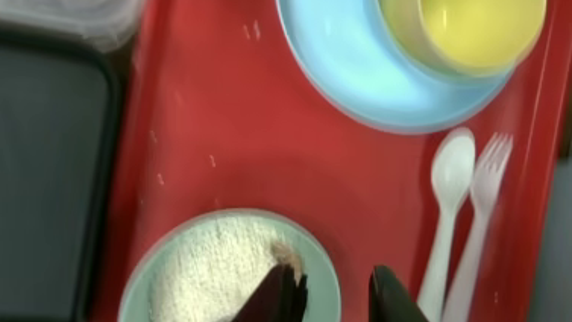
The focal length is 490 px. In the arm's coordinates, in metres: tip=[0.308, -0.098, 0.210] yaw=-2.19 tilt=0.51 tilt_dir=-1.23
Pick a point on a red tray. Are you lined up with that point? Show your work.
Red tray: pixel (238, 142)
Spot straight below the gripper: (226, 152)
Gap right in the picture ≈ 0.008 m
Gap up in the picture ≈ 0.006 m
Picture right, in the arm's axes = (cos(yaw), sin(yaw)) = (cos(-2.19), sin(-2.19)) = (-0.580, -0.814)
Picture up, in the arm's axes = (-sin(yaw), cos(yaw)) = (0.814, -0.580)
Move = gap right × picture right + gap up × picture up = 0.008 × (-0.580, -0.814) + 0.006 × (0.814, -0.580) = (0.000, -0.010) m
Goal = tip + move = (0.308, -0.098) + (0.000, -0.010) = (0.308, -0.108) m
Distance to move = √(0.000² + (-0.010)²) = 0.010 m
Lined up (within 0.02 m)? 0.010 < 0.02, so yes
